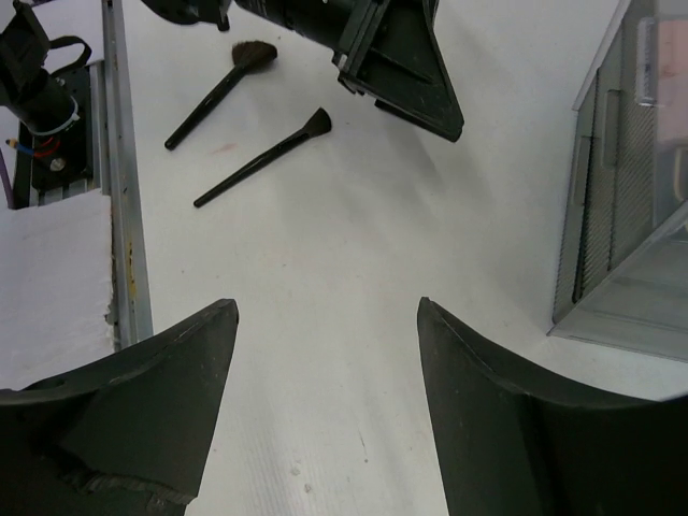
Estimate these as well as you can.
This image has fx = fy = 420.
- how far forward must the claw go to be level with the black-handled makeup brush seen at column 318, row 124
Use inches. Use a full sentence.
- The forward distance from the fingertips along the gripper's pointing direction to the black-handled makeup brush seen at column 318, row 124 is 13.1 inches.
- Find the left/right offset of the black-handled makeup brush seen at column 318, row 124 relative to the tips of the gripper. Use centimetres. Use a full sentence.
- Lining my fingers up with the black-handled makeup brush seen at column 318, row 124 takes a sideways move of 2.4 centimetres left.
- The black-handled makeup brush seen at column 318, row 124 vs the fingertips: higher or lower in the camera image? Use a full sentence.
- In the camera image, the black-handled makeup brush seen at column 318, row 124 appears higher than the fingertips.
